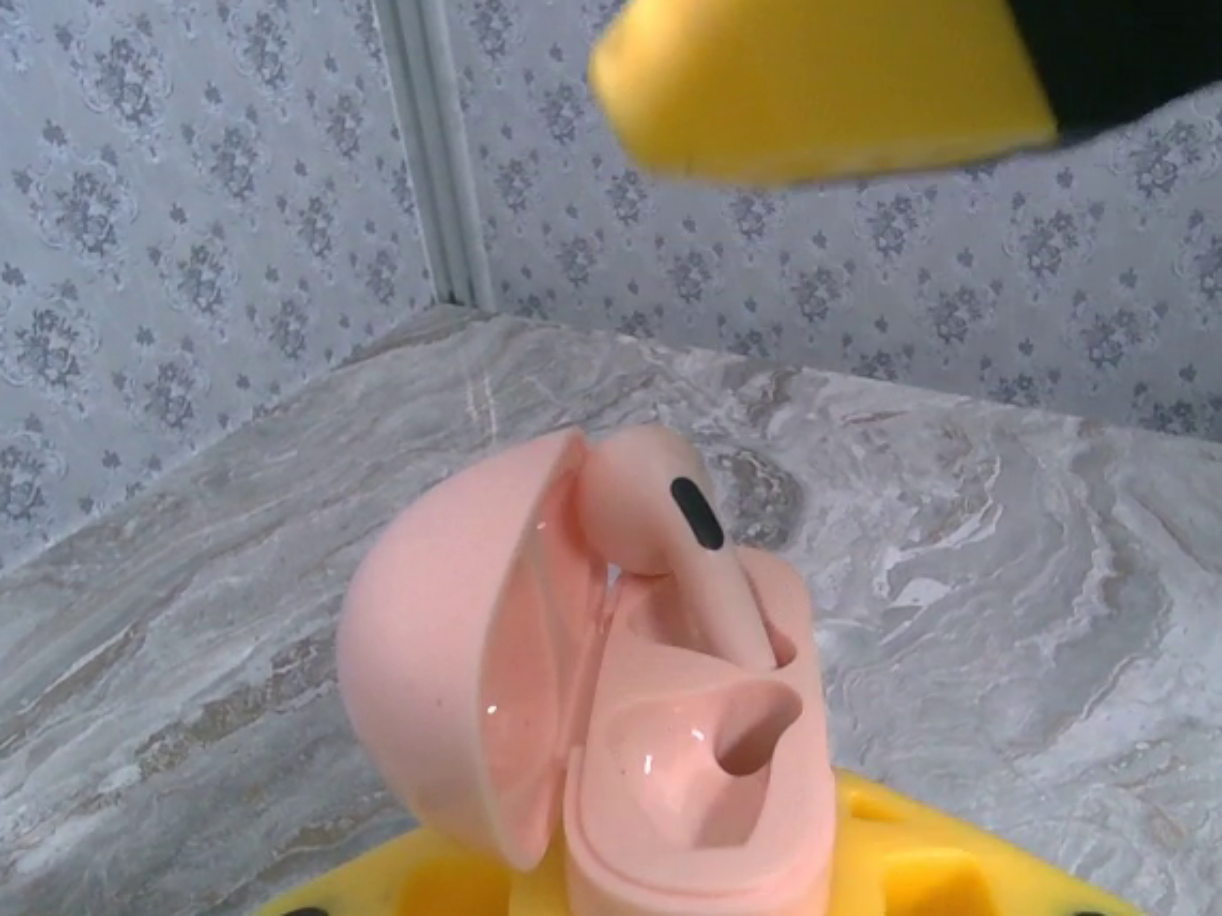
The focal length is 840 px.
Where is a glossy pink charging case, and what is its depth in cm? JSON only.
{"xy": [527, 696], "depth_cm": 6.4}
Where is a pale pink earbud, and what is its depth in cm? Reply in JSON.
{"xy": [645, 514], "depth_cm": 8.1}
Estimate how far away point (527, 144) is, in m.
0.742
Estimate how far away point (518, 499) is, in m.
0.069
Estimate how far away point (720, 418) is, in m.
0.615
